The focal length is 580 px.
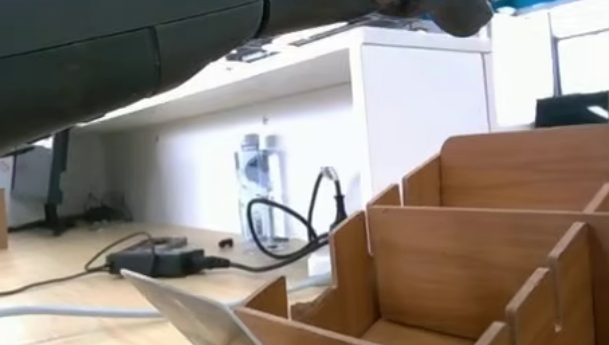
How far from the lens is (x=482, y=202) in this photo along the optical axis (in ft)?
0.888

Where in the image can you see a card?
(228, 338)

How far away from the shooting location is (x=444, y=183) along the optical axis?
0.285 m

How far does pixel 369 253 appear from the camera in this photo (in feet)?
0.856

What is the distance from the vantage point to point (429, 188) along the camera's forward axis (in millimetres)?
283

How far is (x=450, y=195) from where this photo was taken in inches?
11.17
